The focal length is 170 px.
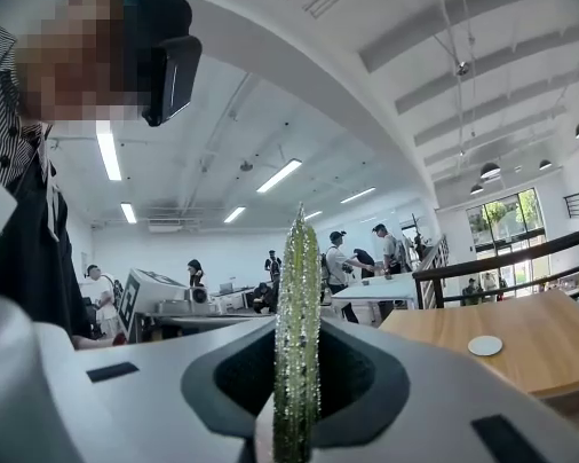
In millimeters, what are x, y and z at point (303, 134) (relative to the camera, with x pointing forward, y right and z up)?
(3075, 262, 1876)

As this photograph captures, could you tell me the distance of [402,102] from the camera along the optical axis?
2382 millimetres

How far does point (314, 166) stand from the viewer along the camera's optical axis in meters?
4.391

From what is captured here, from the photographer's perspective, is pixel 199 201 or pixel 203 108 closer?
pixel 203 108

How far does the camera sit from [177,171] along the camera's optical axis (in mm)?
3005

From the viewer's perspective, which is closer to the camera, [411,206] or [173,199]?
[173,199]

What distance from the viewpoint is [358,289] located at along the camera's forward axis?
213.3cm

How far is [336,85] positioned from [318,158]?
11.332 feet

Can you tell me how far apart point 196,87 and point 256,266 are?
17.203ft

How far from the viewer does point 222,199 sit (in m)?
5.071

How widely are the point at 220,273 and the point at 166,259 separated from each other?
1.652m

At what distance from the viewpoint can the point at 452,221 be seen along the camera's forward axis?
523.1 centimetres

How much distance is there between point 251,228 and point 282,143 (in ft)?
11.126

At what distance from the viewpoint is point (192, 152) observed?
8.726 ft

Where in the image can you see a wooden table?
(526,363)

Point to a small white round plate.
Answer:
[485, 345]

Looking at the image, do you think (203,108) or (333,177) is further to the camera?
(333,177)

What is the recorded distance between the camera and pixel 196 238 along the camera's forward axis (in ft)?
16.428

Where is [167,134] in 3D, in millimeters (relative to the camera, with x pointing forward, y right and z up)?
(2109, -1846, 1445)
